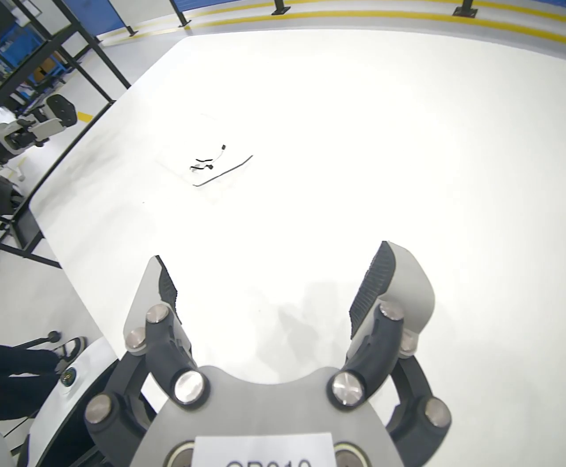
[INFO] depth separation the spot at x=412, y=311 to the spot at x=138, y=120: 0.346 meters
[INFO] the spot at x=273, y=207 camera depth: 0.252 meters
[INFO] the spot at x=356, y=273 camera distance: 0.197 meters
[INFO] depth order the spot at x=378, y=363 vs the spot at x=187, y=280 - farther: The spot at x=187, y=280
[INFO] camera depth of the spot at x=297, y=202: 0.246 meters
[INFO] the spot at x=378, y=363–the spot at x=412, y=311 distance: 0.025 meters
